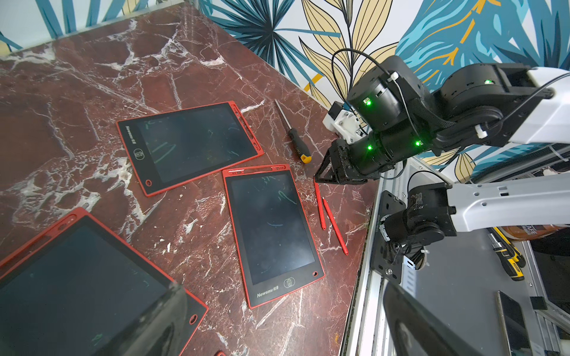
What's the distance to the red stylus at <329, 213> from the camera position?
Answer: 428 mm
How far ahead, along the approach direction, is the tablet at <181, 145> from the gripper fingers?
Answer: 291 mm
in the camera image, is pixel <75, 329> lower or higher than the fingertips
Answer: Lower
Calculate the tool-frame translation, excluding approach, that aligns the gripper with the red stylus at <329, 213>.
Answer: Right 98 mm and down 170 mm
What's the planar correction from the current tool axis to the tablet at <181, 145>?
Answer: Left 190 mm and down 29 mm
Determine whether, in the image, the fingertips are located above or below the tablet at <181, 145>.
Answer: Below
